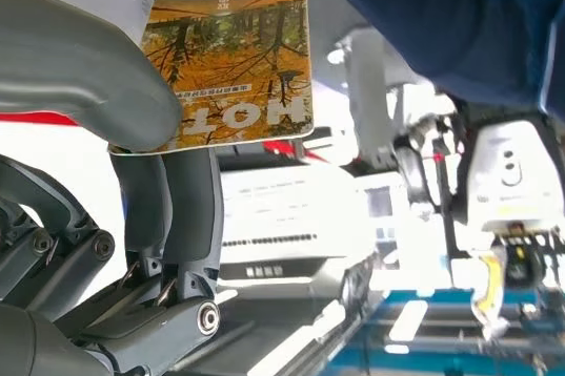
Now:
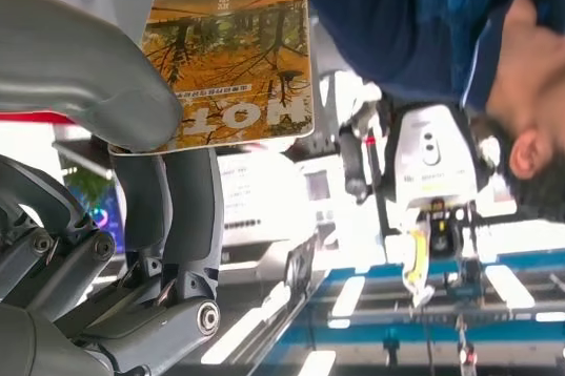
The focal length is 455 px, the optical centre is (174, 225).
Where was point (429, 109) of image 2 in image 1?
[511, 124]
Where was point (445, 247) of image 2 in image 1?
[523, 276]
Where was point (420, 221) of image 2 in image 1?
[495, 245]
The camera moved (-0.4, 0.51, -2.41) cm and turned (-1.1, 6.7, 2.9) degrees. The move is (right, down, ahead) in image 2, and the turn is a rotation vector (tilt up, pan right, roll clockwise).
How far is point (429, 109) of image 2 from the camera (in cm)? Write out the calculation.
In image 1: (511, 124)
Lens distortion: small
With the camera's turn undone = (511, 124) rotated by (1.1, -6.7, -2.9) degrees = (431, 108)
Shift in x = 431 - 429 = 2 px, too small to triangulate
Depth ≈ 148.7 cm
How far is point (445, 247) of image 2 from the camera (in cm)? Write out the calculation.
In image 1: (523, 276)
Lens distortion: small
With the camera's turn undone = (523, 276) rotated by (1.1, -6.7, -2.9) degrees = (446, 249)
Shift in y = 249 - 247 = 2 px, too small to triangulate
Depth ≈ 168.1 cm
